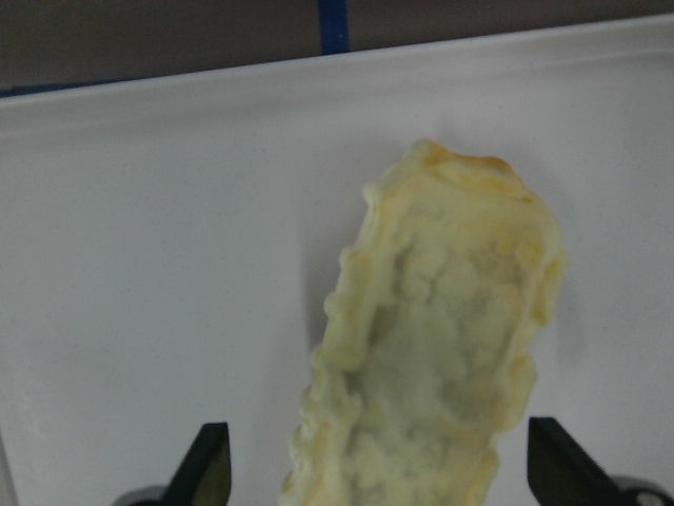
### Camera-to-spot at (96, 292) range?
That's 7.0 in.

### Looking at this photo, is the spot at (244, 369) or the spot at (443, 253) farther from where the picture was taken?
That would be the spot at (244, 369).

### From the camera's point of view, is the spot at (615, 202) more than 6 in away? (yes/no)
yes

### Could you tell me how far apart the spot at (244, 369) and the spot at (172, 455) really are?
Around 1.8 in, point to point.

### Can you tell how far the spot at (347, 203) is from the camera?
About 7.1 in from the camera.

